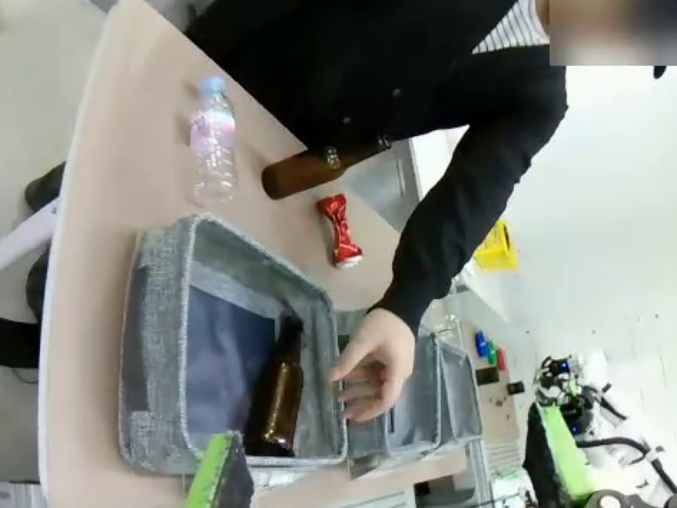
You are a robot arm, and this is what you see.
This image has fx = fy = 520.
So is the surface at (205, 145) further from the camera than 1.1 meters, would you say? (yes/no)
no
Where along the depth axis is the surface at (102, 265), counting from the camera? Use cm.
44.6 centimeters
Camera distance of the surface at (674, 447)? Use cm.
285.2 centimeters
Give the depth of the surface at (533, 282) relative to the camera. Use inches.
148.8 inches
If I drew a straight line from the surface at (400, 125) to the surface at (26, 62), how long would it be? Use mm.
1155 millimeters
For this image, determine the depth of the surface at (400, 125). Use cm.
87.3 centimeters
